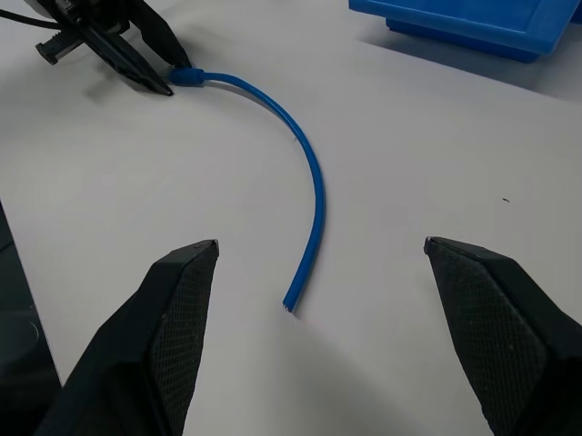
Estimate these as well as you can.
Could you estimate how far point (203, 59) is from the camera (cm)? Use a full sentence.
The camera is separated from point (203, 59) by 27.7 cm.
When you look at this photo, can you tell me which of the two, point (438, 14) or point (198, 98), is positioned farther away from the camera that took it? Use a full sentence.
Of the two, point (438, 14) and point (198, 98), the farther is point (198, 98).
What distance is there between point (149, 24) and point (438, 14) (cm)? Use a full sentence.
distance from point (149, 24) to point (438, 14) is roughly 19.2 cm
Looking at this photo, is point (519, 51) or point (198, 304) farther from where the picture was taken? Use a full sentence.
Between point (198, 304) and point (519, 51), the one that lies farther from the camera is point (519, 51).
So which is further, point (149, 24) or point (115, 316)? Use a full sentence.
Comparing point (115, 316) and point (149, 24), the more distant object is point (149, 24).
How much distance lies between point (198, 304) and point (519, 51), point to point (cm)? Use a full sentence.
distance from point (198, 304) to point (519, 51) is roughly 21.9 cm
